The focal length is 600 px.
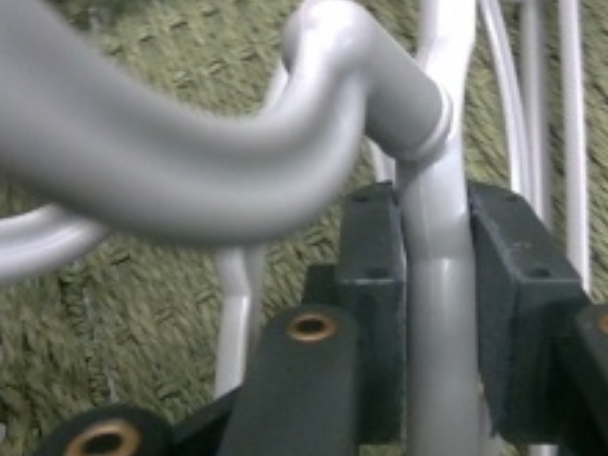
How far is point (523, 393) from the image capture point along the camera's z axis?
7.7 cm

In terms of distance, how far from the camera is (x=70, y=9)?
24.3 centimetres

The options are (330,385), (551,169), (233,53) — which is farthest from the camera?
(233,53)

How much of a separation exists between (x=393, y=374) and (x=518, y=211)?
3.4 centimetres

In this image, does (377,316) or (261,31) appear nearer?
(377,316)

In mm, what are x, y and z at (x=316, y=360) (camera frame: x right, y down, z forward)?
(2, 14, 66)

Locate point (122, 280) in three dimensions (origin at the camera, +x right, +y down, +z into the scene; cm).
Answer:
(-5.8, 1.7, 20.7)

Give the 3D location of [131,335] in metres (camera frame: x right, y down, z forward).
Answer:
(-0.053, 0.034, 0.200)

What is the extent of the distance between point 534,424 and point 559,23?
0.586 feet

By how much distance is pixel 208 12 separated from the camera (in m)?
0.23

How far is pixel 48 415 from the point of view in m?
0.15

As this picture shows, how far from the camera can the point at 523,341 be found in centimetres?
7.5

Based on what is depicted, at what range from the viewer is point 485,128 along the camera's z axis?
207 mm

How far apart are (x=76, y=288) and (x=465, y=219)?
151 mm

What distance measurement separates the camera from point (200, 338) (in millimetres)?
197

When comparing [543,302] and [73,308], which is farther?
[73,308]

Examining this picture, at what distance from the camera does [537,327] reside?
7.4cm

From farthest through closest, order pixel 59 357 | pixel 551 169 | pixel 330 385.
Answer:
1. pixel 551 169
2. pixel 59 357
3. pixel 330 385

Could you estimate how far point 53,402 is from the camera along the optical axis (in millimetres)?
164

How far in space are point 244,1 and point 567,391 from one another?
0.21 metres

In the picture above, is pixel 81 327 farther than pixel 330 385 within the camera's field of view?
Yes
